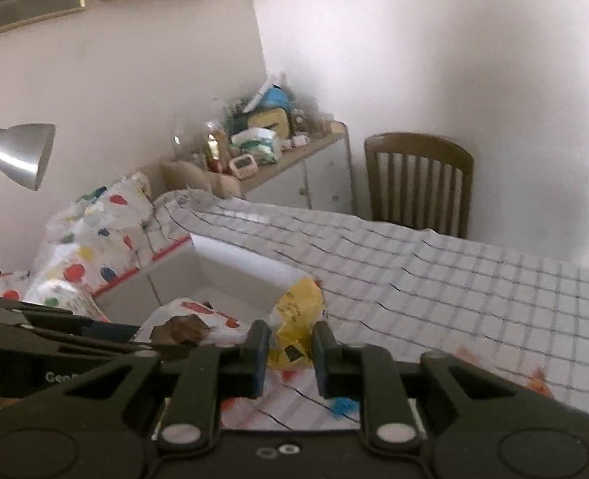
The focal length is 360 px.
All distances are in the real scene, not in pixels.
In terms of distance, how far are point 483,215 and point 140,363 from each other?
1.340 m

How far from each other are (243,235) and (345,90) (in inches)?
31.77

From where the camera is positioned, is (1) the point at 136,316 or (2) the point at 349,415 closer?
(2) the point at 349,415

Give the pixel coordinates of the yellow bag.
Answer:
(298, 317)

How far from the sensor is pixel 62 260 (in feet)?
2.063

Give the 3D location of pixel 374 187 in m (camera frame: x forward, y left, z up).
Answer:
(1.392, -0.312, 0.203)

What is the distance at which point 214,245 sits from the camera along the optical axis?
57.5 cm

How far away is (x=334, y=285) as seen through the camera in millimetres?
596

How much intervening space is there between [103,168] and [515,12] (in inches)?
52.81

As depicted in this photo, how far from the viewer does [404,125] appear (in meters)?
1.232

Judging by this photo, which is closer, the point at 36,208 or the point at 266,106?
the point at 36,208

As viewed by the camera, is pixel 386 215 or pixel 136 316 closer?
pixel 136 316

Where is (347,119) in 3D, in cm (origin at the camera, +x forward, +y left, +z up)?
(135.4, -20.7, 46.4)

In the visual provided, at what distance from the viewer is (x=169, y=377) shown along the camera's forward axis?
0.082 metres

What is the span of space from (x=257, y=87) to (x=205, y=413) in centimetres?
151.7

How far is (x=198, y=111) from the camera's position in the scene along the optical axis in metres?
1.074

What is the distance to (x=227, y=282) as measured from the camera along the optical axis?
594 millimetres

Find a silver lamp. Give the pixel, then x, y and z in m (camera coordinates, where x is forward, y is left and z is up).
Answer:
(16, 155), at (0.513, 0.509, 0.155)

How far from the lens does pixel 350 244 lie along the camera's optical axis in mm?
691

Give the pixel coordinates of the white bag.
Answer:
[172, 310]
